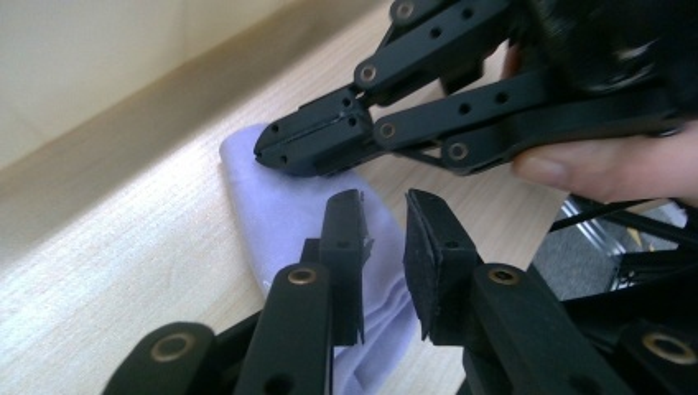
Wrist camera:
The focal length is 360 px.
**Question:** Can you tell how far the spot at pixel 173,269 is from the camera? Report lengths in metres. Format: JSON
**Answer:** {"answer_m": 0.132}

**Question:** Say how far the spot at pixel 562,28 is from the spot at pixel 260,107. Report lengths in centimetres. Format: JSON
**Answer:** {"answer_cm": 11.9}

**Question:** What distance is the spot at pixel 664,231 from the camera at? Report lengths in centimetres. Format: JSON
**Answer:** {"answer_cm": 87.2}

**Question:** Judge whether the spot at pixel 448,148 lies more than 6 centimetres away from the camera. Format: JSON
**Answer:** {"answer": true}

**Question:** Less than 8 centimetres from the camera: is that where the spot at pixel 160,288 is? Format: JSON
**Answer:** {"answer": false}

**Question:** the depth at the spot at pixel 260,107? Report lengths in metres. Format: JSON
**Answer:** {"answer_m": 0.160}

